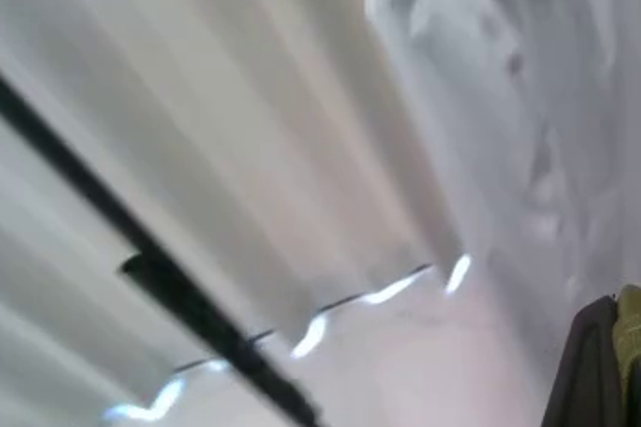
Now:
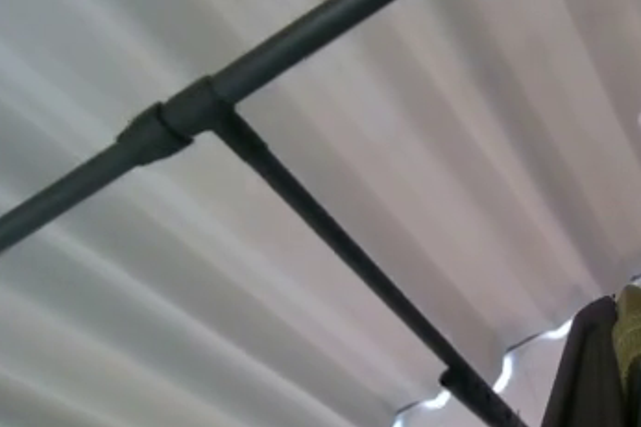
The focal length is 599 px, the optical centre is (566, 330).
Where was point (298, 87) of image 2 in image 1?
out of view
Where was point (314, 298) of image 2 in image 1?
[56, 208]
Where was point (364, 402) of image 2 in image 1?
[132, 354]
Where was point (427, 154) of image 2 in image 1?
[218, 47]
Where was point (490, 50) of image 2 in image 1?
out of view
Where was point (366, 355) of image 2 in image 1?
[132, 293]
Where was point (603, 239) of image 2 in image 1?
[435, 193]
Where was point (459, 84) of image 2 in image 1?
out of view
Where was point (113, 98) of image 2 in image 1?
out of view
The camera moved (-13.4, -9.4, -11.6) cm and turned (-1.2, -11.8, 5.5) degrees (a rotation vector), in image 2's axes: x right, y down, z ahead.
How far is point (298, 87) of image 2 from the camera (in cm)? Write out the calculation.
Match in image 1: out of view, so can't triangulate
Estimated depth ≈ 103.6 cm
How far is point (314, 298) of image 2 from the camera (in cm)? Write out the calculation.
Match in image 1: (56, 208)
Lens distortion: too large to triangulate
Estimated depth ≈ 133.6 cm
